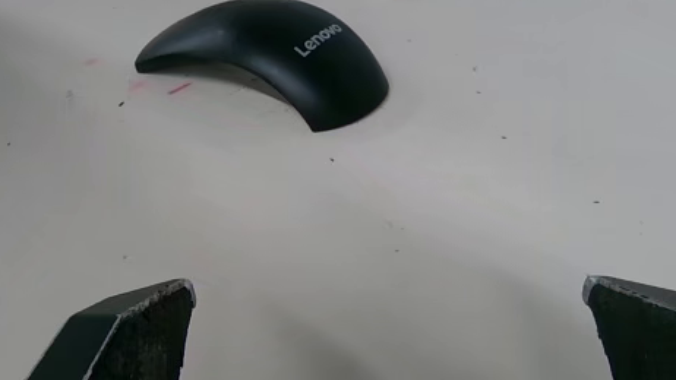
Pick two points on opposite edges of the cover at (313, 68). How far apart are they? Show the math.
True span ≈ 9.5 cm
Opposite edges: (176, 22), (388, 93)
Span in pixels = sqrt((388 - 176)^2 + (93 - 22)^2) = 224 px
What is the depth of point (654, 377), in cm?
8.1
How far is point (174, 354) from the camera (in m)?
0.092
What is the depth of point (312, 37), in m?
0.218
